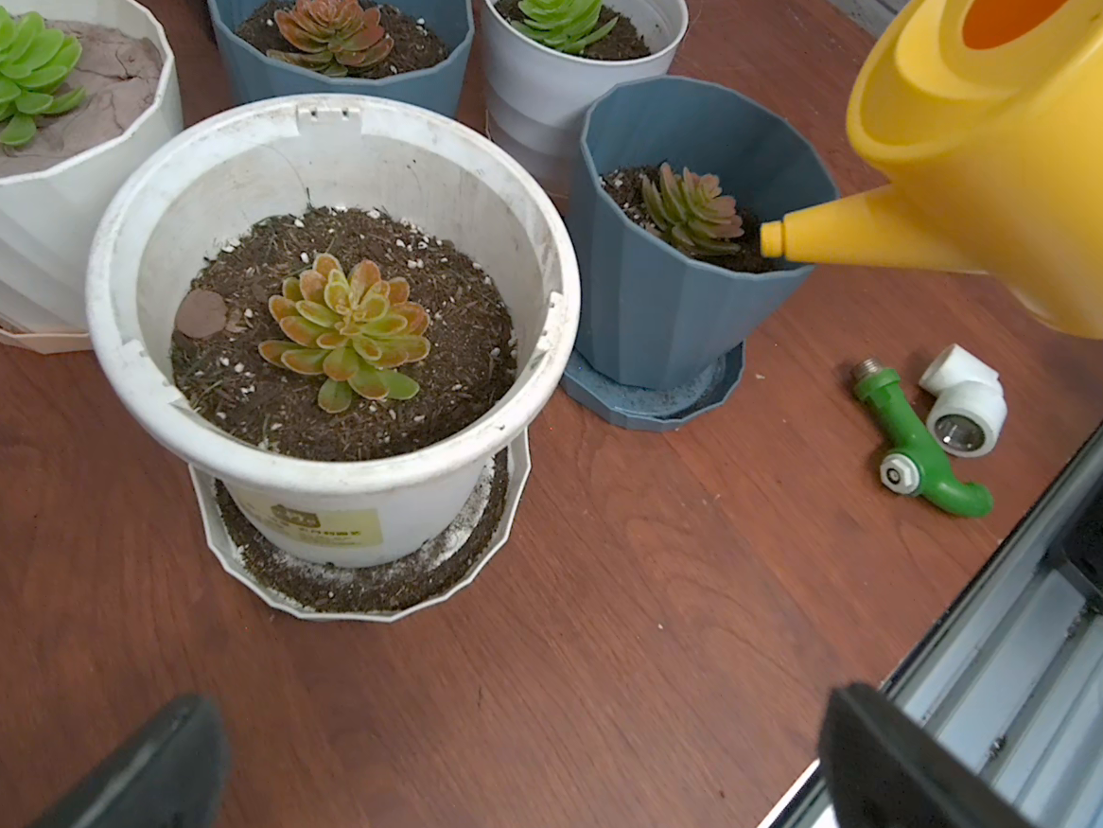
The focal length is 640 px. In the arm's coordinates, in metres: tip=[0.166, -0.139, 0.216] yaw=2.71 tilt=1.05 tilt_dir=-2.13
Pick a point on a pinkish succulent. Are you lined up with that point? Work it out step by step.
Pinkish succulent: pixel (690, 211)
Going straight down, the gripper lands at: (421, 762)
Offset right in the picture ≈ 0.121 m
Offset up in the picture ≈ 0.243 m
Picture right, in the arm's axes = (cos(yaw), sin(yaw)) = (cos(2.71), sin(2.71)) = (-0.908, 0.418)
Picture up, in the arm's axes = (-sin(yaw), cos(yaw)) = (-0.418, -0.908)
Move = offset right × picture right + offset up × picture up = 0.121 × (-0.908, 0.418) + 0.243 × (-0.418, -0.908) = (-0.211, -0.170) m
Goal = tip + move = (0.166, -0.139) + (-0.211, -0.170) = (-0.045, -0.309) m
Length of the move = √((-0.211)² + (-0.170)²) = 0.271 m
Lined up (within 0.02 m)? 0.271 ≥ 0.02, so no
